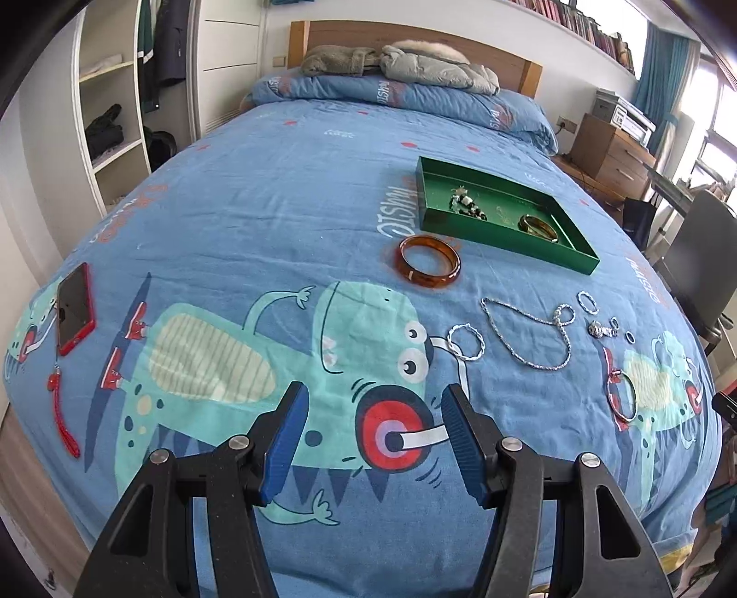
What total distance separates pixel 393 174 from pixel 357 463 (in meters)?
0.46

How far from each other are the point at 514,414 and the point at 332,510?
17.1cm

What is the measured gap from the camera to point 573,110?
4.021 ft

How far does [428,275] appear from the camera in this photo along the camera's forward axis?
0.29 m

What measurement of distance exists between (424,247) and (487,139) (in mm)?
923

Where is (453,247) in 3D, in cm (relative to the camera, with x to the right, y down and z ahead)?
(9.3, -7.9, 32.4)

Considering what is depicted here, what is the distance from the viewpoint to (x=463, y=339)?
0.26 metres

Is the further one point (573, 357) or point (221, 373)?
point (573, 357)

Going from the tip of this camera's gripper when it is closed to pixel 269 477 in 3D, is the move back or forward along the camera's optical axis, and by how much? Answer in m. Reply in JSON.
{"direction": "back", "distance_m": 0.065}

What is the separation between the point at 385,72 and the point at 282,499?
147.8cm

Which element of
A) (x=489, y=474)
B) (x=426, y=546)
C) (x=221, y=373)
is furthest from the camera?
(x=221, y=373)

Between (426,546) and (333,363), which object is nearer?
(426,546)

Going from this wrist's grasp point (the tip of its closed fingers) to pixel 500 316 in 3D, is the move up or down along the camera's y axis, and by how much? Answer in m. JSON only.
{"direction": "up", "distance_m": 0.032}

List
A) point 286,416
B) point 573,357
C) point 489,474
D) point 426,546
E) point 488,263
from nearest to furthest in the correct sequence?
point 489,474
point 286,416
point 426,546
point 573,357
point 488,263

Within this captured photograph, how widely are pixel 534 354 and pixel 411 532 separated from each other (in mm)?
205

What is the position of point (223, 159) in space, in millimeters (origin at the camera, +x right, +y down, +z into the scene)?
(-333, -337, 491)

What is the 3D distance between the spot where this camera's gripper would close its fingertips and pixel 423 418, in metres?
0.10

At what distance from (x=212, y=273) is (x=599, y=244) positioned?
0.70 meters

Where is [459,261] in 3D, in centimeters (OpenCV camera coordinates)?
(9.8, -5.9, 31.4)

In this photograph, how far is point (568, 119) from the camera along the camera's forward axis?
129.3 cm

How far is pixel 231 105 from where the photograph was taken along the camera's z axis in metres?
1.14

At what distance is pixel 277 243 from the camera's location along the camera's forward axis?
0.31 metres

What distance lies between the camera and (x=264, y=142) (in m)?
0.56

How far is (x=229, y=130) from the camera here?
679mm

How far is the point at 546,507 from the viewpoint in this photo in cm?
16.5

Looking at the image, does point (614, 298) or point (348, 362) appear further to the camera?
point (614, 298)

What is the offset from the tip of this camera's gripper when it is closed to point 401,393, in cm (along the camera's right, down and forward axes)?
(2.2, 3.0, 9.4)
